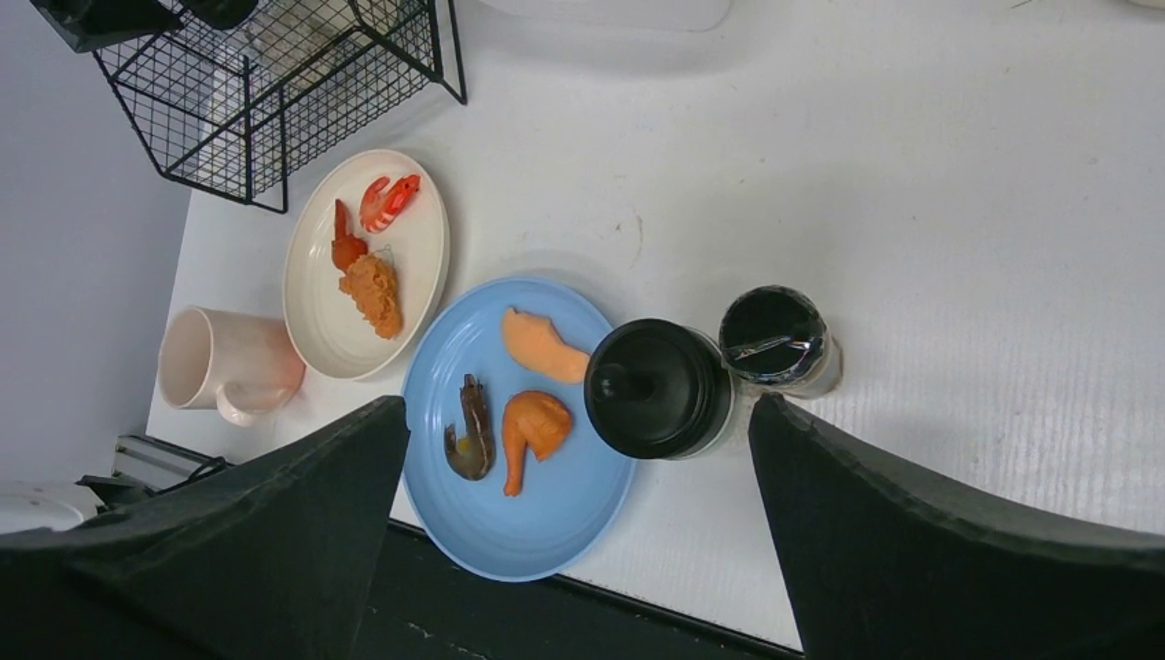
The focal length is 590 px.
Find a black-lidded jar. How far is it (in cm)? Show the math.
Position in the image: (657, 385)
Endpoints: (659, 321), (659, 458)
Size in pixels = 458 - 321 = 137 px
Real size ≈ 5.9 cm
Depth = focal length × real size / size in pixels = 590 × 5.9 / 137 = 25.4 cm
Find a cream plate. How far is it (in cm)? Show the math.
Position in the image: (341, 349)
Endpoints: (330, 375), (403, 155)
Size in pixels = √((403 - 330)² + (375 - 155)²) = 232 px
Real size ≈ 19.8 cm
Depth = focal length × real size / size in pixels = 590 × 19.8 / 232 = 50.4 cm
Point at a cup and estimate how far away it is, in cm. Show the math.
Position in the image: (228, 360)
Endpoints: (160, 357), (301, 378)
Size in pixels = √((301 - 160)² + (378 - 357)²) = 143 px
Real size ≈ 12.0 cm
Depth = focal length × real size / size in pixels = 590 × 12.0 / 143 = 49.5 cm
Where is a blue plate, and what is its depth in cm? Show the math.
Position in the image: (519, 536)
Endpoints: (487, 283), (537, 577)
Size in pixels = √((537 - 487)² + (577 - 283)²) = 298 px
Real size ≈ 19.9 cm
Depth = focal length × real size / size in pixels = 590 × 19.9 / 298 = 39.4 cm
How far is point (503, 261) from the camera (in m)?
0.45
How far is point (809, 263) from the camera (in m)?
0.34
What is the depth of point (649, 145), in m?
0.40
